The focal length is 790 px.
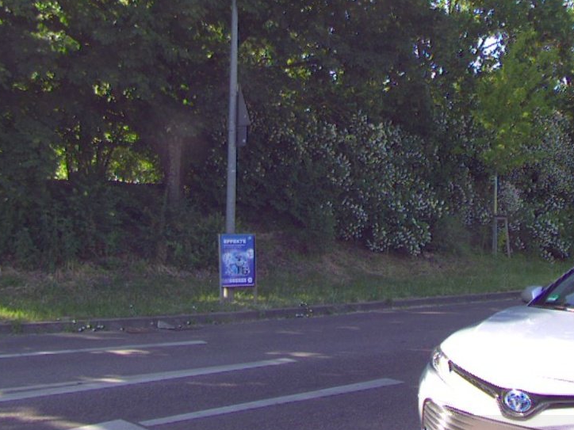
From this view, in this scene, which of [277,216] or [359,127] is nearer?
[277,216]

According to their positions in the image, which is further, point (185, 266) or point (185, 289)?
point (185, 266)

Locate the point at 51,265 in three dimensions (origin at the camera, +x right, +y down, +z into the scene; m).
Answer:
(-4.26, 0.88, 14.05)

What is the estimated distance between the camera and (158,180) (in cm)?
1979

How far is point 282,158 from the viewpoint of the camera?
20.2m

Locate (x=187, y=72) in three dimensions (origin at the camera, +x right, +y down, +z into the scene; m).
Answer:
(-2.28, -3.13, 17.90)

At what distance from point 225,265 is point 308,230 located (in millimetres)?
5405

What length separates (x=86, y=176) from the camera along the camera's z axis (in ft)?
53.4

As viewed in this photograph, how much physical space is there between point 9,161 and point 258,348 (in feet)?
20.3

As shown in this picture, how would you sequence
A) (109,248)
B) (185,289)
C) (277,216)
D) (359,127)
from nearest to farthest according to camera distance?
(185,289), (109,248), (277,216), (359,127)

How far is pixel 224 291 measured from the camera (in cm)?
1355

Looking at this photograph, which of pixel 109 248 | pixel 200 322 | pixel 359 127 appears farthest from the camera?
pixel 359 127

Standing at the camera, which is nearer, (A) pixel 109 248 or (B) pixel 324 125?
(A) pixel 109 248

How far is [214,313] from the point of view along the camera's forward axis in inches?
487

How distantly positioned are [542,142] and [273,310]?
17132 millimetres

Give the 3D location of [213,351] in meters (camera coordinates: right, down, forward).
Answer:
(-0.87, 1.55, 9.21)

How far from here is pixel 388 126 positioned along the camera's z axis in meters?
24.2

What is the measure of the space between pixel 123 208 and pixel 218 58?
389cm

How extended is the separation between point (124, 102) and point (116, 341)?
6524 mm

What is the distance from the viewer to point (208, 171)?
1888 cm

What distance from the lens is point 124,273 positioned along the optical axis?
14742 mm

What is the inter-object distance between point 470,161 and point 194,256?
12.9m

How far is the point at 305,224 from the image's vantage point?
1994 cm
